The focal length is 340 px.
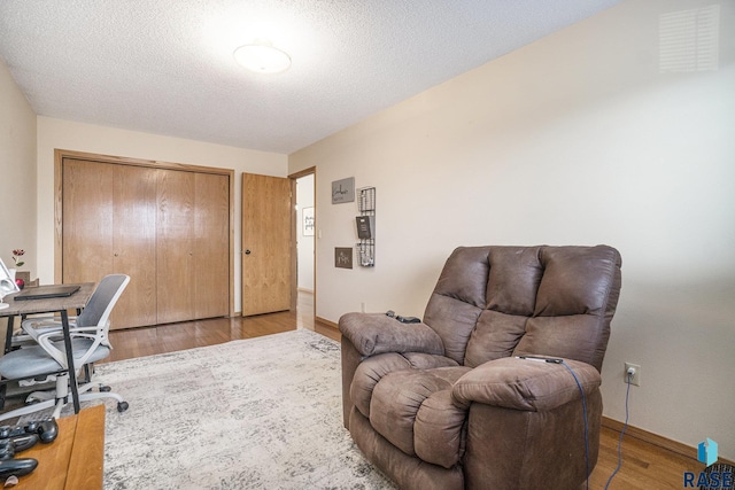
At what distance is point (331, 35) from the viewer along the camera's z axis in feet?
7.11

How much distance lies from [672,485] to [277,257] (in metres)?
4.60

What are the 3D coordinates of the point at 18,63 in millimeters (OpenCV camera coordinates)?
(-2592, -1349, 2494)

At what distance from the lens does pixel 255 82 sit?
2.80 metres

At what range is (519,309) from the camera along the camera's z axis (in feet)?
5.69

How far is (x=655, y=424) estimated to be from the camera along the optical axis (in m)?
1.77

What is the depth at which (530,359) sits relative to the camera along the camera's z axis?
126cm

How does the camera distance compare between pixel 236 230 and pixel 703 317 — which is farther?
pixel 236 230

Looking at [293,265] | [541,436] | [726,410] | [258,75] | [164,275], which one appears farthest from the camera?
[293,265]

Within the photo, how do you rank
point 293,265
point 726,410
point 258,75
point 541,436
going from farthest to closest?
1. point 293,265
2. point 258,75
3. point 726,410
4. point 541,436

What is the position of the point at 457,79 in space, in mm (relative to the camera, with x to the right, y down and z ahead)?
(737, -1351, 2740)

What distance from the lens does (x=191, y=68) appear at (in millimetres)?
2568

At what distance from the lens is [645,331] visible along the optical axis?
5.93 feet

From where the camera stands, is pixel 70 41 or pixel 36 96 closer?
pixel 70 41

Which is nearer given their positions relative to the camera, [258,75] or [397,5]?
[397,5]

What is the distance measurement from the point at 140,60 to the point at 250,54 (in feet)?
3.20

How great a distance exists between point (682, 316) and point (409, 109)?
2.52 meters

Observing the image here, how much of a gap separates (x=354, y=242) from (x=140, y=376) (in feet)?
7.62

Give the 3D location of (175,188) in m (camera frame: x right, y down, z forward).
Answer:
(-2.52, -0.74, 4.40)

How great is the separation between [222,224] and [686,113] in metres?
4.79

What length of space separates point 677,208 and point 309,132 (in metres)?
3.58

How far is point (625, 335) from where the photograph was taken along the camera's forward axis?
6.15 feet

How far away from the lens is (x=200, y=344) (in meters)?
3.48
